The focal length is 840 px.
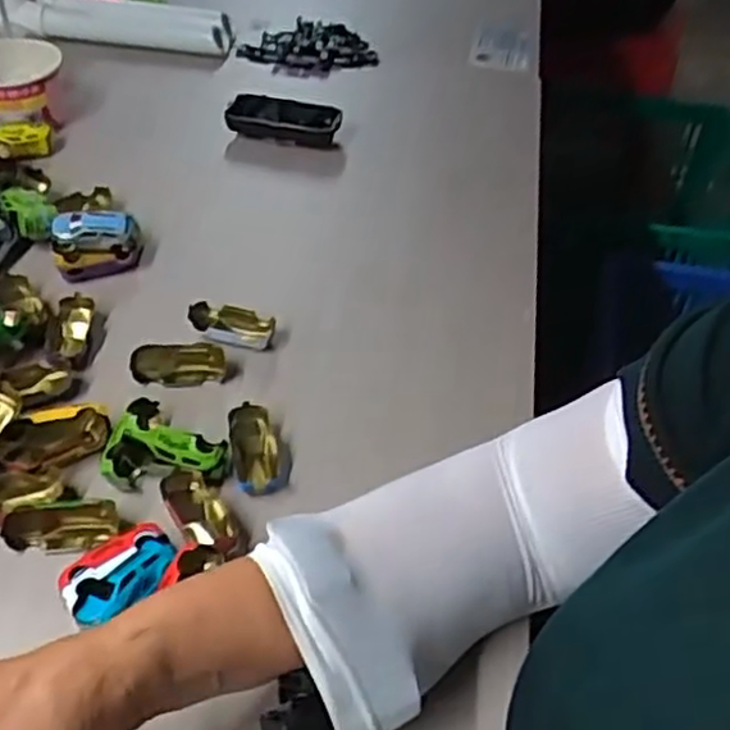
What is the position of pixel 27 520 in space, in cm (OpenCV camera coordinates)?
(-19.8, 9.1, 48.9)

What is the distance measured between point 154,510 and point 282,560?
169 mm

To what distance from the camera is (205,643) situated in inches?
13.76

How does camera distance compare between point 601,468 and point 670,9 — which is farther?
point 670,9

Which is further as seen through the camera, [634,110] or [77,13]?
[634,110]

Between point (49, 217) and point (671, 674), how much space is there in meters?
0.575

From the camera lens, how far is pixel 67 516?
0.498 m

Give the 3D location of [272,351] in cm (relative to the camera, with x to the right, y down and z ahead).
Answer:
(-6.7, -1.0, 61.1)

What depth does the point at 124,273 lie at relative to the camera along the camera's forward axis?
671 mm

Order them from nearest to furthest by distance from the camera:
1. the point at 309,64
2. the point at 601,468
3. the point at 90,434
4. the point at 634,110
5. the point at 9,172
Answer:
1. the point at 601,468
2. the point at 90,434
3. the point at 9,172
4. the point at 309,64
5. the point at 634,110

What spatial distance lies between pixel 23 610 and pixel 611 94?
113.5 centimetres

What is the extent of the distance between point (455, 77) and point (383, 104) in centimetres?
8.5

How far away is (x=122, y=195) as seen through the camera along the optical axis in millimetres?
727

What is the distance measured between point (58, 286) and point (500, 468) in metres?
0.397

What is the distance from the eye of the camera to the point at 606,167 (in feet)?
4.572

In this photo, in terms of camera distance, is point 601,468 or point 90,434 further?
point 90,434

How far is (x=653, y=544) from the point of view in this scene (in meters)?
0.302

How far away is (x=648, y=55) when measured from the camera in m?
1.419

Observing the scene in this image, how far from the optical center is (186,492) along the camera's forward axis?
51.1 centimetres

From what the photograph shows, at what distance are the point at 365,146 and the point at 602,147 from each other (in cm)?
68.5

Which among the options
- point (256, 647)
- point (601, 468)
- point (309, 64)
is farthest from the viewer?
point (309, 64)

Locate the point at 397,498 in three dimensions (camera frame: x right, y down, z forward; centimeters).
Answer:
(1.6, 6.7, 42.0)

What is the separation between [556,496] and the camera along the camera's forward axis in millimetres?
418
